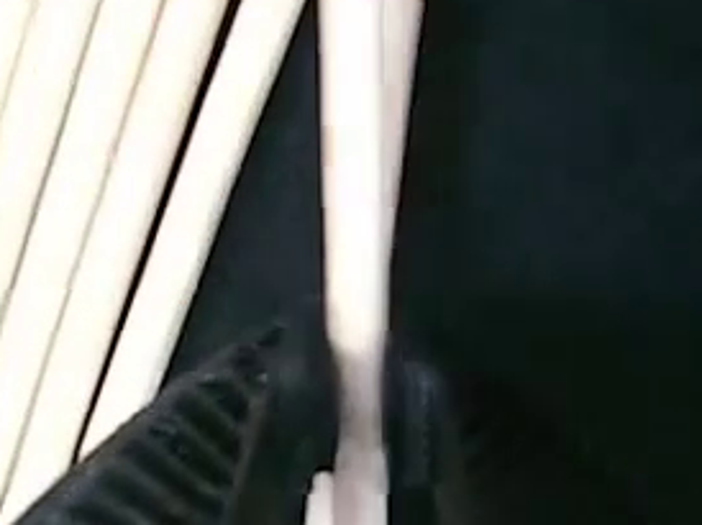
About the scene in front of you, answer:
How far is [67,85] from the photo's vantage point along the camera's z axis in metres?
0.12

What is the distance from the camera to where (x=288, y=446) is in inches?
4.55

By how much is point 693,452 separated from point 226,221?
60 mm

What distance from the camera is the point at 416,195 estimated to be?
0.406ft

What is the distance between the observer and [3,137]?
12.3 cm

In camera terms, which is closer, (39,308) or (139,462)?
(139,462)

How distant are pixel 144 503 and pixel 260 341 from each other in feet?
0.09

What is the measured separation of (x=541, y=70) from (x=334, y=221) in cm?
2.7

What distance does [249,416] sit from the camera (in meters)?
0.11

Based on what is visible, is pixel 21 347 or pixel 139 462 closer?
pixel 139 462

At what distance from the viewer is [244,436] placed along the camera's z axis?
111 millimetres

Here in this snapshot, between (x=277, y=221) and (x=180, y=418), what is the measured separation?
0.02m

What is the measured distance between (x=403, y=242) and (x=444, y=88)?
0.02 metres

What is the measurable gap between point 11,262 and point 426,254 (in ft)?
0.15

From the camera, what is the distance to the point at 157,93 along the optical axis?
0.12 metres

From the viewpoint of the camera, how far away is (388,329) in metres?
0.13

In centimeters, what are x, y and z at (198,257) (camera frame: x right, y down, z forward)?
(-1.6, -0.1, 12.7)

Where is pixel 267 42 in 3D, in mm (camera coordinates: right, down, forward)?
(-8, -22, 118)

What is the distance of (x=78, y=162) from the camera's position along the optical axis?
12.4 centimetres

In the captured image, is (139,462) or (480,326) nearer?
(139,462)

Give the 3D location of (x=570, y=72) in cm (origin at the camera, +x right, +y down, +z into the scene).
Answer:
(2.3, -2.0, 11.8)
